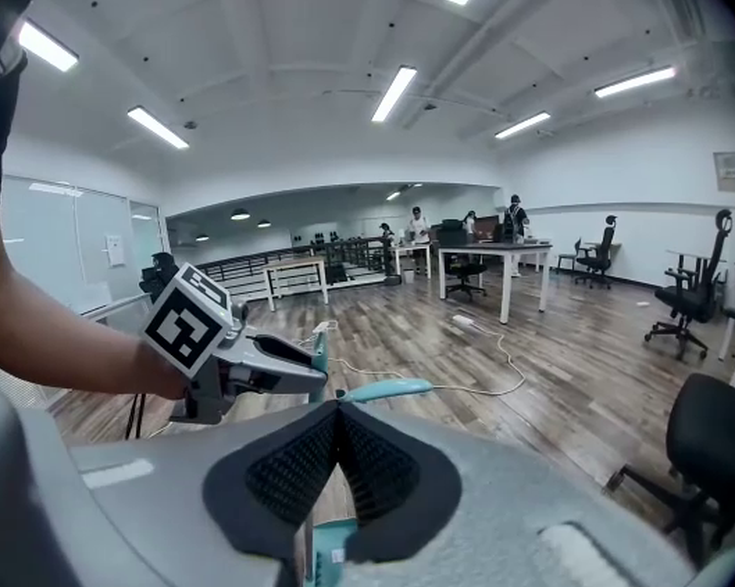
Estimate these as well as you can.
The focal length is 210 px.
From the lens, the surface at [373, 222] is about 537 centimetres away.
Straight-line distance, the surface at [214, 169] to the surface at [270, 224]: 172 centimetres.
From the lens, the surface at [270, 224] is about 450 centimetres away.
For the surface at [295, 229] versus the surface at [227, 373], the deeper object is the surface at [295, 229].
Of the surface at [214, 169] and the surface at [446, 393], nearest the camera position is the surface at [446, 393].
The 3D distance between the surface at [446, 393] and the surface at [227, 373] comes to 128 centimetres.
